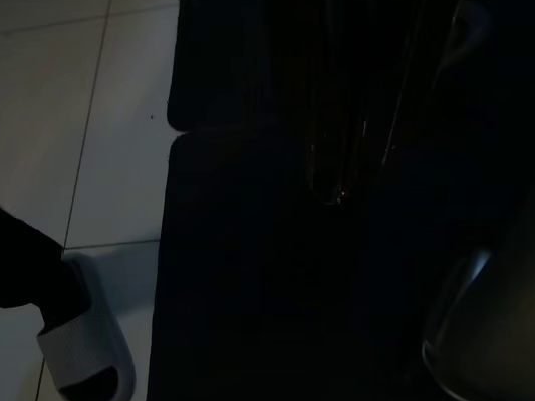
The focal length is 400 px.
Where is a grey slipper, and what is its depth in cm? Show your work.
Pixel: (87, 346)
Endpoints: (42, 352), (116, 323)
Apparent size = √((116 − 42)² + (352 − 323)²) = 79 px
True size ≈ 11.5 cm
Depth = focal length × true size ÷ apparent size = 400 × 11.5 ÷ 79 = 58.2 cm
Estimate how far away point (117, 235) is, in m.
0.665
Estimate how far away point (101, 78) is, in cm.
81.0
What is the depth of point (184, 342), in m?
0.588
